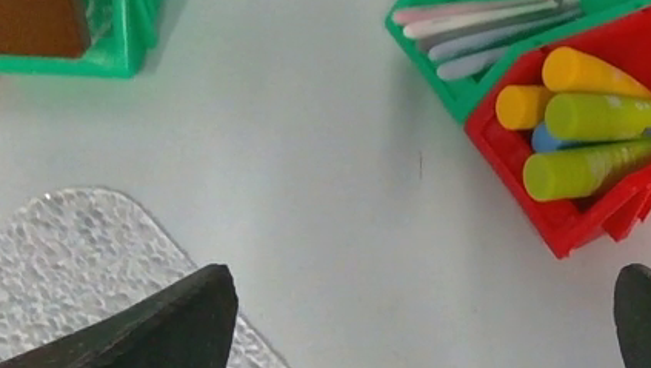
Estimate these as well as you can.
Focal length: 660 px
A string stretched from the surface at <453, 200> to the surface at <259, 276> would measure 140 mm.
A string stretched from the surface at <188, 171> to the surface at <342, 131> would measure 113 mm.
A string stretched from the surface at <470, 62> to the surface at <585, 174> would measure 125 mm.
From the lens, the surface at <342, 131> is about 496 mm away.
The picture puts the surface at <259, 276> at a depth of 433 mm.
